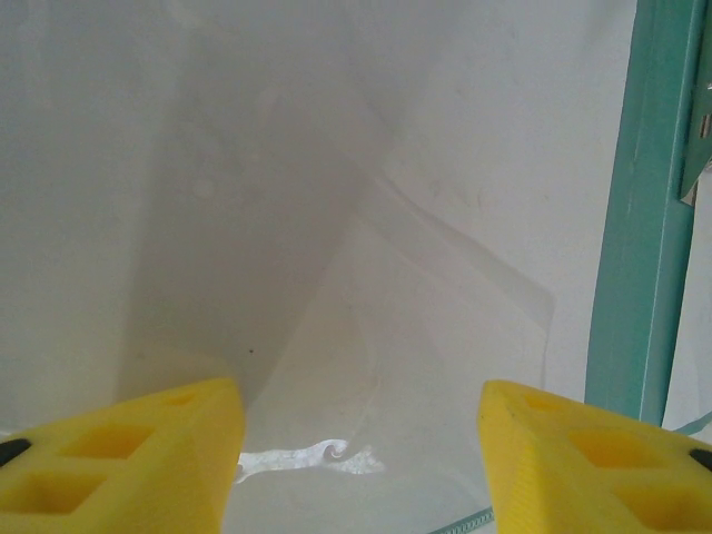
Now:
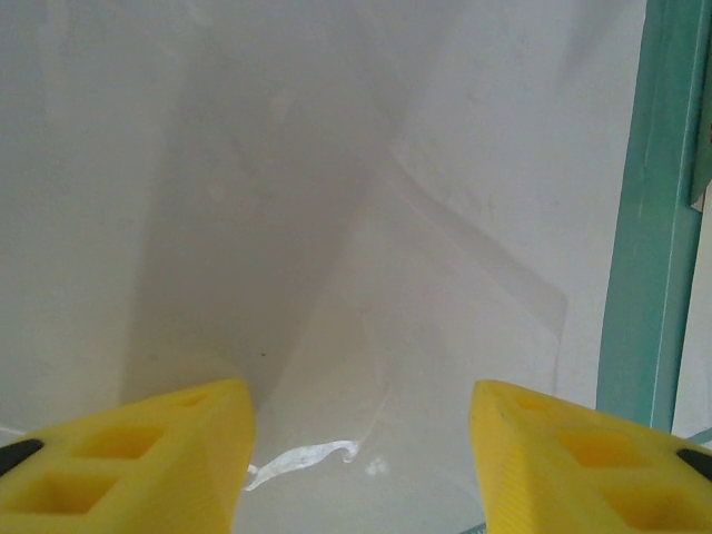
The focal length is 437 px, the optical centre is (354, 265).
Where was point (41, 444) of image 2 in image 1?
on the gripper
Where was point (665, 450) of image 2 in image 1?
on the gripper
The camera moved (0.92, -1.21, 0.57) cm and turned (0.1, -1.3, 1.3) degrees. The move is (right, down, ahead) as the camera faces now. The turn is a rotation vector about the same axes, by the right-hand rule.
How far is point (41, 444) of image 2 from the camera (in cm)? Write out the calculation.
Match in image 1: it moves with the camera, so can't triangulate
Depth by eye ≈ 6.4 cm
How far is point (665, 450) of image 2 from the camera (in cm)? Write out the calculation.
Match in image 1: it moves with the camera, so can't triangulate
Depth by eye ≈ 6.3 cm
